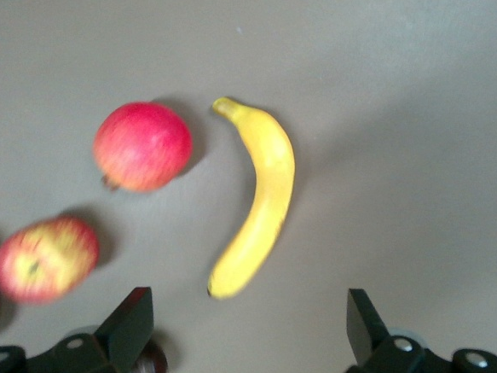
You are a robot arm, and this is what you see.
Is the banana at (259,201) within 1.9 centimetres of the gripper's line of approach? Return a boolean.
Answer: false
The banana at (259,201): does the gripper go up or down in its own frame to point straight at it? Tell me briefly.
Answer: It's up in the gripper's frame.
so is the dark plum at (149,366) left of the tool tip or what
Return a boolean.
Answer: true
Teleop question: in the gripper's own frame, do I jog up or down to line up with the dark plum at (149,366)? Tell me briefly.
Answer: Go down.
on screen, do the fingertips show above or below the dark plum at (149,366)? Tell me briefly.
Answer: The fingertips appear above the dark plum at (149,366) in the photo.
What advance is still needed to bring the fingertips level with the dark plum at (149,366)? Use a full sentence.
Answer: The fingertips would draw even with the dark plum at (149,366) after a forward move of 14.1 centimetres.
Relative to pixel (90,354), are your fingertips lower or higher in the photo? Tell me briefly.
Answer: In the photo, the fingertips appear higher than pixel (90,354).
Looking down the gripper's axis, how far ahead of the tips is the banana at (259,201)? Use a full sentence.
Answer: The forward offset of the banana at (259,201) from the gripper's fingertips along the gripper's axis is 13.4 centimetres.
